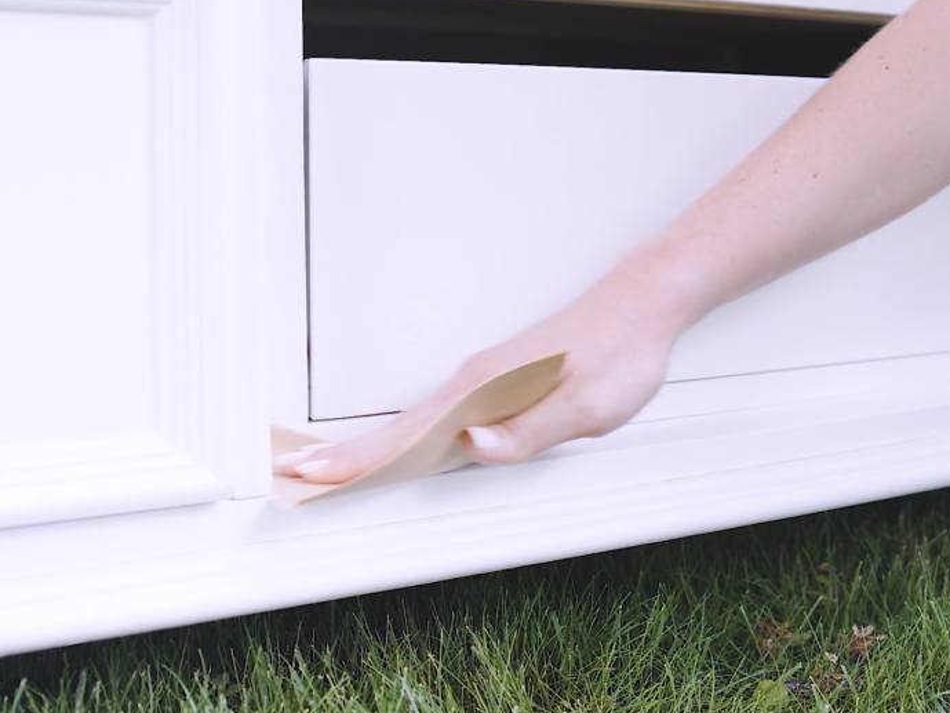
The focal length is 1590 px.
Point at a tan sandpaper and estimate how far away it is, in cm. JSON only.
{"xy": [432, 437], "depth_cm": 62.1}
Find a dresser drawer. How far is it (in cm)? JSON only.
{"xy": [601, 184], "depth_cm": 72.7}
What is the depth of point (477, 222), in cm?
70.1
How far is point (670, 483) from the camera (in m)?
0.700
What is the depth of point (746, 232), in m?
0.708
